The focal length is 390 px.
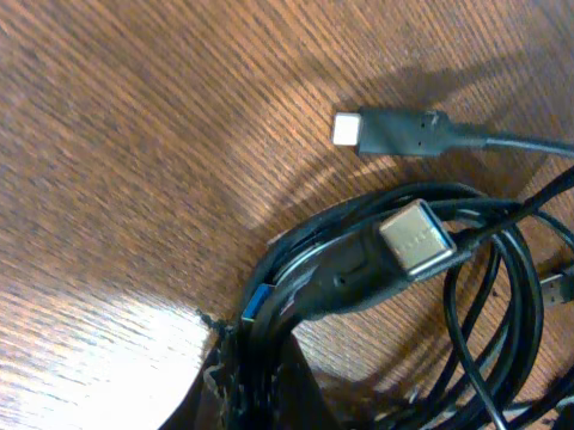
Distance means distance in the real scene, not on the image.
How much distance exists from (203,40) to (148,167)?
0.030 meters

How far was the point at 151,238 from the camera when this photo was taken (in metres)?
0.091

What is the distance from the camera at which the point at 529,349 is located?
142mm

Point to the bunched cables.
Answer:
[353,258]

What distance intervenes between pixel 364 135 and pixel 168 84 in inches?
2.04

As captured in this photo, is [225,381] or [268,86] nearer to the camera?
[225,381]

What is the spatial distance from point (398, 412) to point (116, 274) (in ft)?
0.398

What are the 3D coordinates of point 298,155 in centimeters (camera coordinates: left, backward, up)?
(-0.3, -10.1, 1.5)

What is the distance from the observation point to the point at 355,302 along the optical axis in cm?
9.3

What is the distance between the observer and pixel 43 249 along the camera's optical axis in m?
0.082

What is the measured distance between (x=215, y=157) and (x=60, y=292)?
0.047 meters

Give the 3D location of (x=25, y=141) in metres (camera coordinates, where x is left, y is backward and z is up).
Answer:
(0.052, -0.074, 0.015)

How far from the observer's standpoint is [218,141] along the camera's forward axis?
0.298ft

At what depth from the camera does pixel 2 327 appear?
0.083 metres

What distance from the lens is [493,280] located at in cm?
14.5

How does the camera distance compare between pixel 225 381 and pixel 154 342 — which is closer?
pixel 225 381

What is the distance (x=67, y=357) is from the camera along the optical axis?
91 mm
